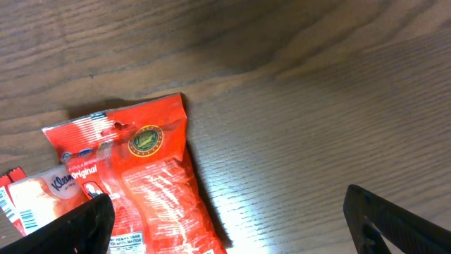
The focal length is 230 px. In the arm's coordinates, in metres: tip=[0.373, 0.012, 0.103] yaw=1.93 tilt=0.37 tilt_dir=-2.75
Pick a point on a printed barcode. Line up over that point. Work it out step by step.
Printed barcode: at (29, 221)
Going straight down, the gripper lands at: (225, 157)
Error right in the picture ~ -0.139 m
Error up in the picture ~ -0.037 m
Picture right, in the arm's axes = (cos(yaw), sin(yaw)) = (cos(1.93), sin(1.93)) = (-0.352, 0.936)
Picture up, in the arm's axes = (-sin(yaw), cos(yaw)) = (-0.936, -0.352)
Move = error right * picture right + error up * picture up = -0.139 * (-0.352, 0.936) + (-0.037) * (-0.936, -0.352) = (0.084, -0.117) m
Target = tip + move = (0.373, 0.012) + (0.084, -0.117) = (0.457, -0.105) m
Length of the move = sqrt(0.084**2 + (-0.117)**2) = 0.144 m
Lined up already (within 0.02 m)? 0.144 >= 0.02, so no
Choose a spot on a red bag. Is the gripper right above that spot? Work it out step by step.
Red bag: at (120, 145)
Going straight down, the gripper lands at: (225, 157)
Error right in the picture ~ -0.085 m
Error up in the picture ~ 0.014 m
Picture right, in the arm's axes = (cos(yaw), sin(yaw)) = (cos(1.93), sin(1.93)) = (-0.352, 0.936)
Picture up, in the arm's axes = (-sin(yaw), cos(yaw)) = (-0.936, -0.352)
Move = error right * picture right + error up * picture up = -0.085 * (-0.352, 0.936) + 0.014 * (-0.936, -0.352) = (0.017, -0.084) m
Target = tip + move = (0.373, 0.012) + (0.017, -0.084) = (0.390, -0.072) m
Length of the move = sqrt(0.017**2 + (-0.084)**2) = 0.086 m
Lined up (within 0.02 m)? 0.086 >= 0.02, so no
